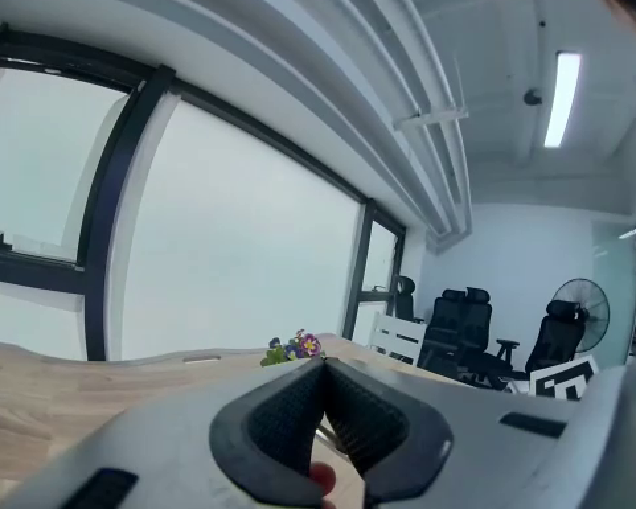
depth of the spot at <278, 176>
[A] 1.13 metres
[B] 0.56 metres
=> A
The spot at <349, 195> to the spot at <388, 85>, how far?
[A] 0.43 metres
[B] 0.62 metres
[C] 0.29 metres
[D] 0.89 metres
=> D
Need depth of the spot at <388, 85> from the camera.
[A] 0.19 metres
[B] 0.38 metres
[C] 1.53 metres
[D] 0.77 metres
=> D
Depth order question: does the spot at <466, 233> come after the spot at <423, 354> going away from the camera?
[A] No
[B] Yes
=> B
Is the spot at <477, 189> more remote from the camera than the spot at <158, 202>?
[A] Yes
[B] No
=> A
